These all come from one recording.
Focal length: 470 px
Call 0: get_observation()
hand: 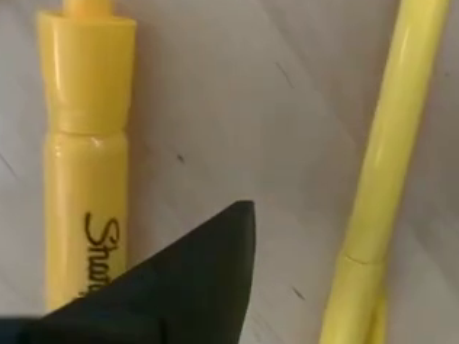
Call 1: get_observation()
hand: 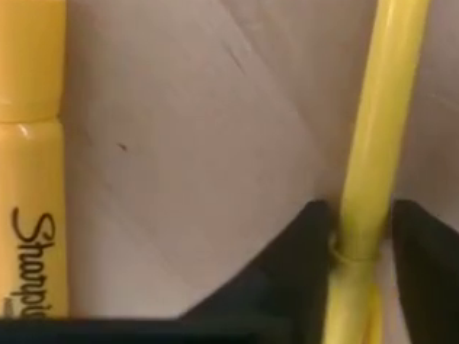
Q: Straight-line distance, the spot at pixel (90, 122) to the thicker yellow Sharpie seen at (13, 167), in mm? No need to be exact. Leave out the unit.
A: 17
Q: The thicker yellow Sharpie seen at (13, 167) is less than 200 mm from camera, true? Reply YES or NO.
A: YES
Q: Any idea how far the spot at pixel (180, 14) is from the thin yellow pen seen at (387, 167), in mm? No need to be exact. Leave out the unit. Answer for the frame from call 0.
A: 55
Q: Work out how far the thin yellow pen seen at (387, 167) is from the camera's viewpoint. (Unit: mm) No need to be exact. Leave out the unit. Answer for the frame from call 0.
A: 97
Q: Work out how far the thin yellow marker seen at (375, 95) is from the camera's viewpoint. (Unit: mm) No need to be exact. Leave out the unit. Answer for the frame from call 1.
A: 84
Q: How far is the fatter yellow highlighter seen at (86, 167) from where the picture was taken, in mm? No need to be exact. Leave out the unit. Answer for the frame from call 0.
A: 102
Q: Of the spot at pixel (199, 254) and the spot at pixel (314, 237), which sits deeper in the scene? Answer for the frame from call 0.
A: spot at pixel (314, 237)
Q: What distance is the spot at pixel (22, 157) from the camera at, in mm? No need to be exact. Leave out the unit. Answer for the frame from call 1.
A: 93
